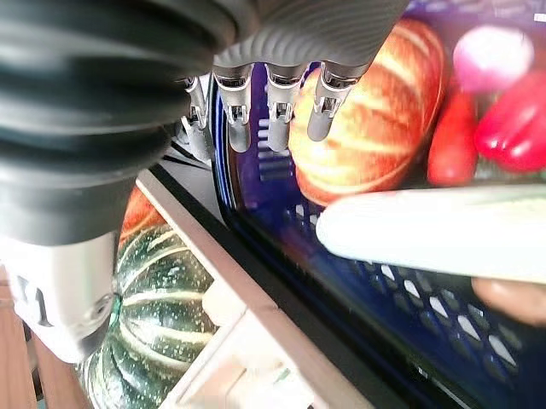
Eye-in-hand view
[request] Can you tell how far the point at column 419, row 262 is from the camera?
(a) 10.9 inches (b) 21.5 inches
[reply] a
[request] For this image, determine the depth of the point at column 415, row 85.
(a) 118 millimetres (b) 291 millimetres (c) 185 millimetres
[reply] b
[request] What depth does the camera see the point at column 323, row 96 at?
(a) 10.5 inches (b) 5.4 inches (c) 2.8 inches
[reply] b
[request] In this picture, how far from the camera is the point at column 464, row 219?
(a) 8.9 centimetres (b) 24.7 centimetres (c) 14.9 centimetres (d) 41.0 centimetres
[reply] b
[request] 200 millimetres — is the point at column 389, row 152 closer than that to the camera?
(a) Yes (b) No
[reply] b
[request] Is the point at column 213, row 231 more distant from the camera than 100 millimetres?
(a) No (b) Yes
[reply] b
